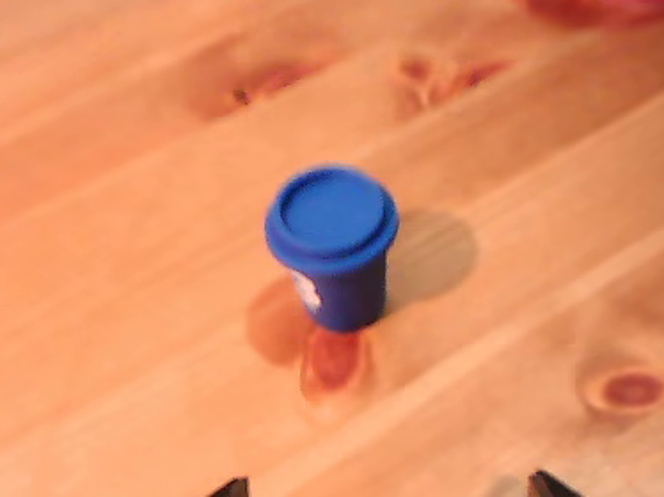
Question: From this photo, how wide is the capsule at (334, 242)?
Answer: 3 cm wide.

